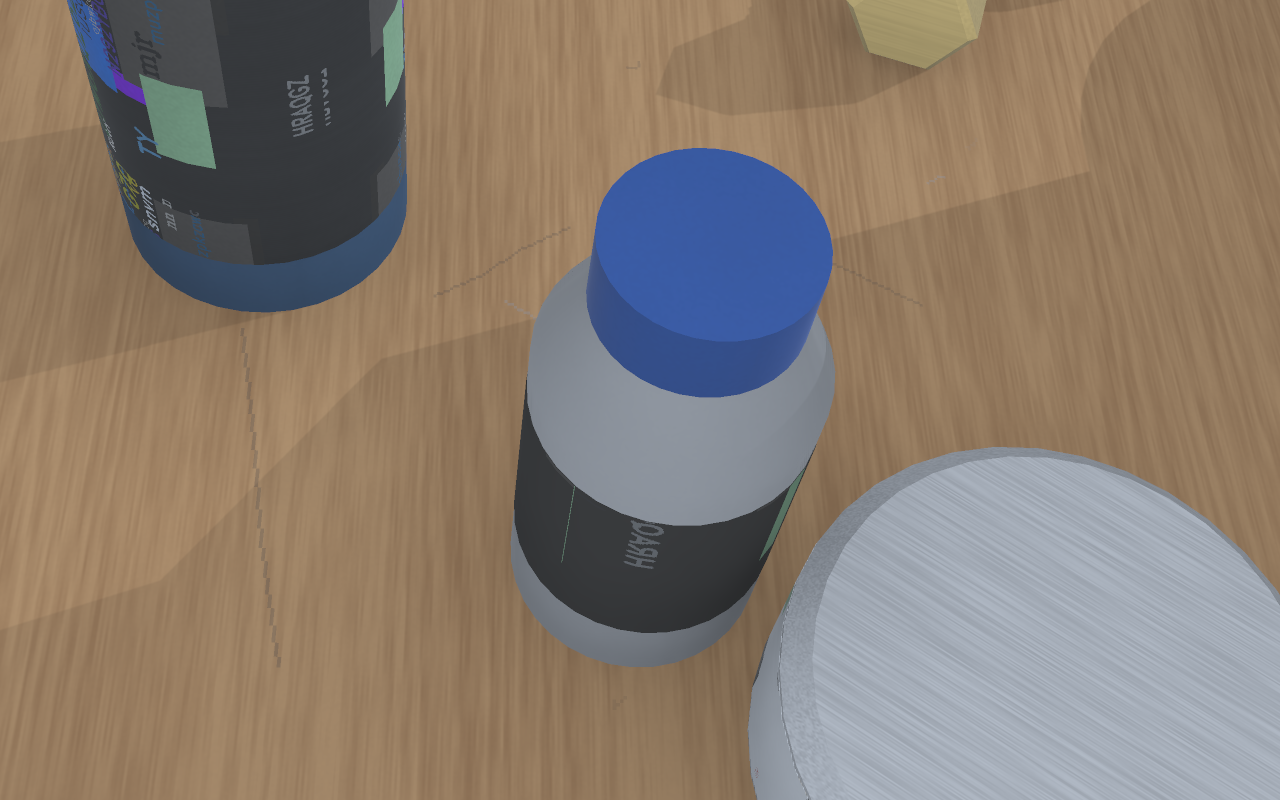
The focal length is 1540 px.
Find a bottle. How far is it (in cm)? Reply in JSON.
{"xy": [671, 407], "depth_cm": 19.7}
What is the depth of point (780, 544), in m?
0.27
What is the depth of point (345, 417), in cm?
27.5
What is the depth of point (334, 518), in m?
0.26
